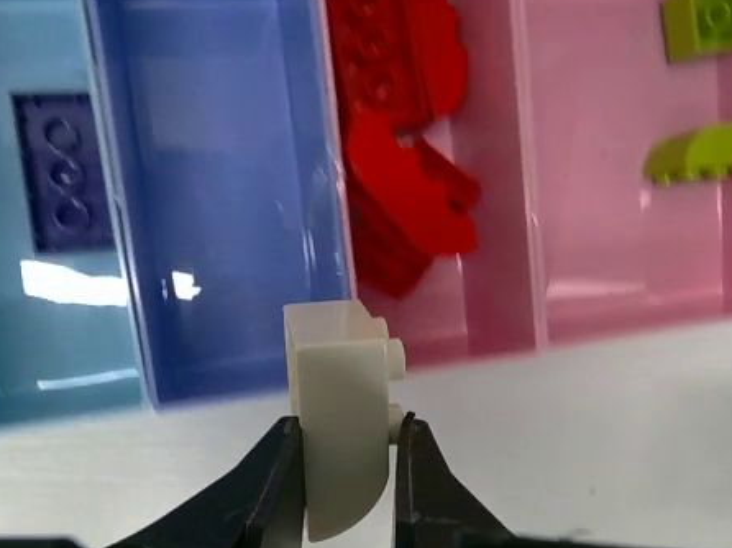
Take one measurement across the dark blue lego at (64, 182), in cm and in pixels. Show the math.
Physical span ≈ 6.1 cm
Endpoints: (51, 93), (75, 249)
Span in pixels = √((75 − 51)² + (249 − 93)²) = 158 px
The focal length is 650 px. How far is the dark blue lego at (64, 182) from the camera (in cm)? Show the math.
Depth = focal length × physical span / span in pixels = 650 × 6.1 / 158 = 25.1 cm
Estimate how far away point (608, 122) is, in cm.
31.9
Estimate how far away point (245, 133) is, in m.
0.282
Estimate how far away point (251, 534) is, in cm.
8.4
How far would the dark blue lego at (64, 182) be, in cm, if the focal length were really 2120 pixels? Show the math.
Depth = focal length × physical span / span in pixels = 2120 × 6.1 / 158 = 81.8 cm
